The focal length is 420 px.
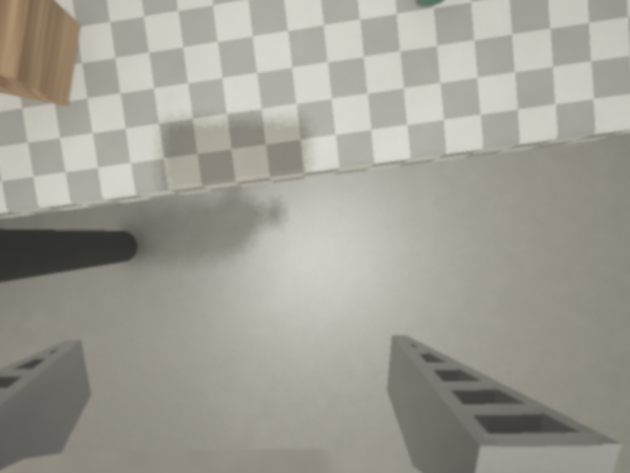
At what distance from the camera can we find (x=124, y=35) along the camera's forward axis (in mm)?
227

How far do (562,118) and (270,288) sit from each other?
982 mm

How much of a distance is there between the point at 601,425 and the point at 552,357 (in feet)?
0.77

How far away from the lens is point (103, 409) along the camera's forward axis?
1143 millimetres

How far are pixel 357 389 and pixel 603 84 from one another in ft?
3.50

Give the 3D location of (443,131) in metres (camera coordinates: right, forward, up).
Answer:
(0.066, 0.234, 0.054)

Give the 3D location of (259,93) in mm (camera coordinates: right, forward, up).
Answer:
(-31, 230, 76)

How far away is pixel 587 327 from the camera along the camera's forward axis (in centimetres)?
119.7

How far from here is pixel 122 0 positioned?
0.744ft

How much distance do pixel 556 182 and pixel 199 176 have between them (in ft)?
3.91

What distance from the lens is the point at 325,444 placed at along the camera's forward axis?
3.840 feet

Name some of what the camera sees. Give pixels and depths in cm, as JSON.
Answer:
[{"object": "block", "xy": [2, 34], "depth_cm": 18.2}]

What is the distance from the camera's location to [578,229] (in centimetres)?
119.4

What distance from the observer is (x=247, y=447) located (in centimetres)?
116.1

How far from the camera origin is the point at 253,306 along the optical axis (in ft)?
3.81
